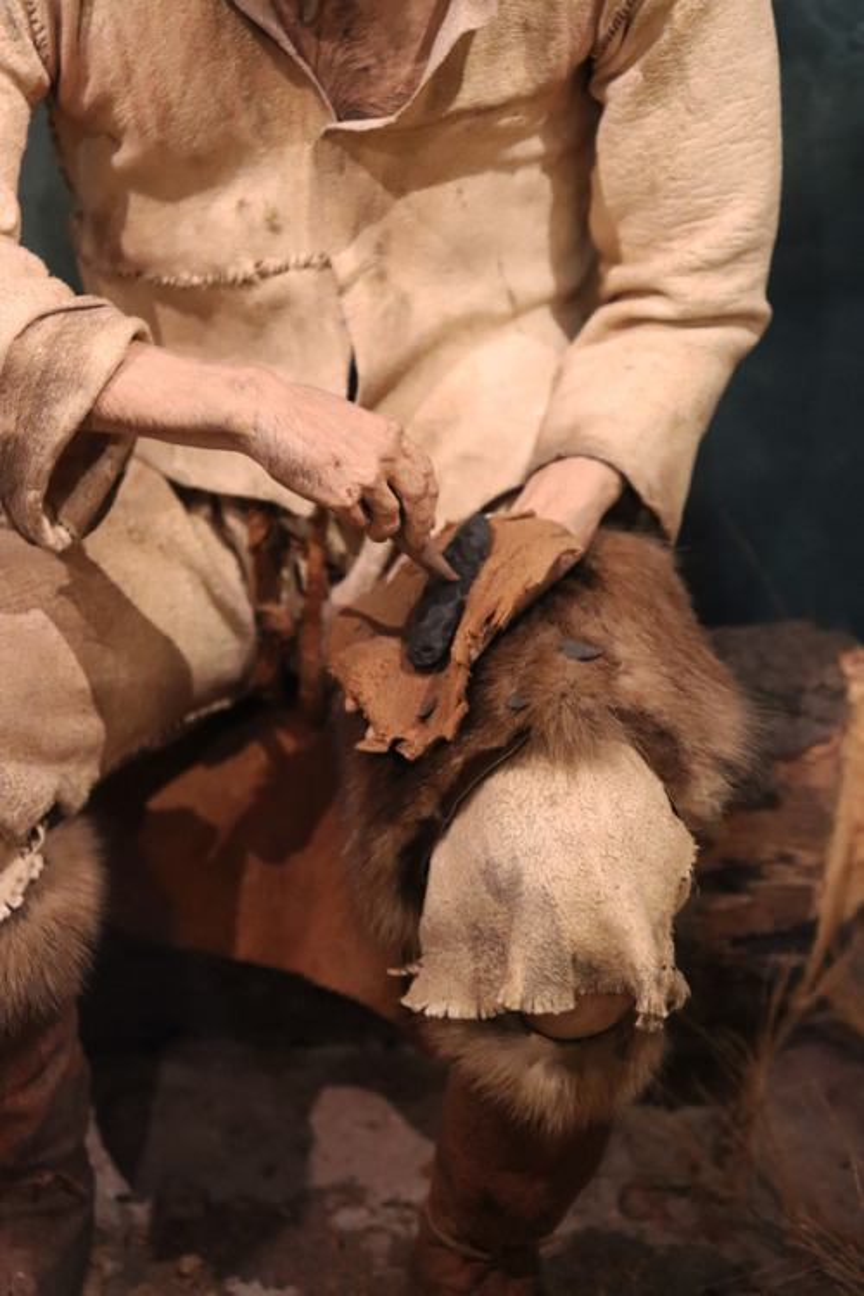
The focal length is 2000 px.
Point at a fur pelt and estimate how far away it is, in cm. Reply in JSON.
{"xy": [560, 717], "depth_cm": 112.2}
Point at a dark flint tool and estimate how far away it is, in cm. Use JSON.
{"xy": [448, 595], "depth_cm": 119.9}
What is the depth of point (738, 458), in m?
1.67
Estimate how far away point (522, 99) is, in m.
1.28
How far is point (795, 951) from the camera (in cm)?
153.5
